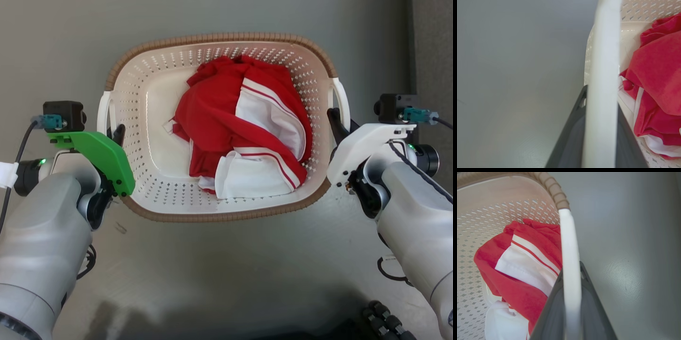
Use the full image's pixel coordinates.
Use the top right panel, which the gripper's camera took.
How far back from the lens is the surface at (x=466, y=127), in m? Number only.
0.210

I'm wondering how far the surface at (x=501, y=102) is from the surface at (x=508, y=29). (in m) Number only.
0.099

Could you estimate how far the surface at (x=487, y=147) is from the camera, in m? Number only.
0.216

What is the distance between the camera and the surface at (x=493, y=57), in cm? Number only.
20.2

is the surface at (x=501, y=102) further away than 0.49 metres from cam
No.

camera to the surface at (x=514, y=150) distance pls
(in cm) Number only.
22.0

